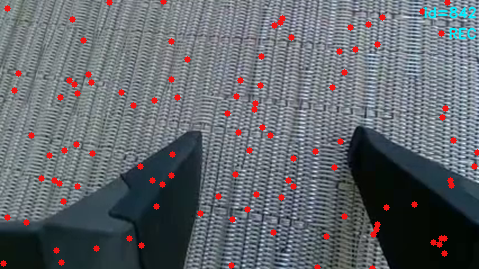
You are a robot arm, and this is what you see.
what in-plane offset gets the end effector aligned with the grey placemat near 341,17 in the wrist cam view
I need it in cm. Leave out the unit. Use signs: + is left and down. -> [-2.1, -3.4]
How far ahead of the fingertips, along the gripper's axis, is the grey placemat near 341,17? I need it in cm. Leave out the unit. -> 2.9
